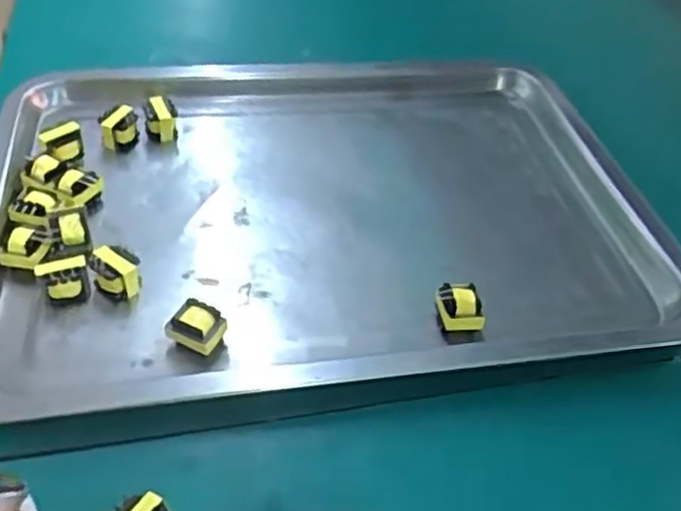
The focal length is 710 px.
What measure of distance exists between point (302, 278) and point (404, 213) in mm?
78

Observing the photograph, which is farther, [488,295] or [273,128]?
[273,128]

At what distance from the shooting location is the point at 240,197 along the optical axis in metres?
0.434

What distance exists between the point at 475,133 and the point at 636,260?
148 millimetres

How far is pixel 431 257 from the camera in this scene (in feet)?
1.296

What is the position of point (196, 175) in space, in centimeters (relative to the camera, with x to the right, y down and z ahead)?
(-9.1, -5.1, 44.9)

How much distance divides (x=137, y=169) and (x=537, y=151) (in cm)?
26.1

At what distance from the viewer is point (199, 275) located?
38.3 cm

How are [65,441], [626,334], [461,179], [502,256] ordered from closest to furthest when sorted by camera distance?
[65,441] → [626,334] → [502,256] → [461,179]

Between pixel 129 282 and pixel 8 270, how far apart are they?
68 mm

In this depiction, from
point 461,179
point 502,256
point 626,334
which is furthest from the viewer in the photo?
point 461,179

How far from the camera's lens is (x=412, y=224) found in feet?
1.364

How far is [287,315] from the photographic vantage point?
1.209 ft

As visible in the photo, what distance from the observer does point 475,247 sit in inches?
15.60

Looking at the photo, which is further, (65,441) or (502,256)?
(502,256)

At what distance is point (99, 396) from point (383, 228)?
0.185 meters

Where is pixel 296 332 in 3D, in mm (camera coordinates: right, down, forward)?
(-22, 39, 358)

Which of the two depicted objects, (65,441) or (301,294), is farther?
(301,294)

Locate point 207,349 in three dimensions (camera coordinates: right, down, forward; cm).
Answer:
(-6.4, 4.5, 33.8)

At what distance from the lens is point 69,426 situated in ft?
0.996

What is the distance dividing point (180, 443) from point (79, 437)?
4.3cm

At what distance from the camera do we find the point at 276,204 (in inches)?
16.91

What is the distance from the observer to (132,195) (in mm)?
430
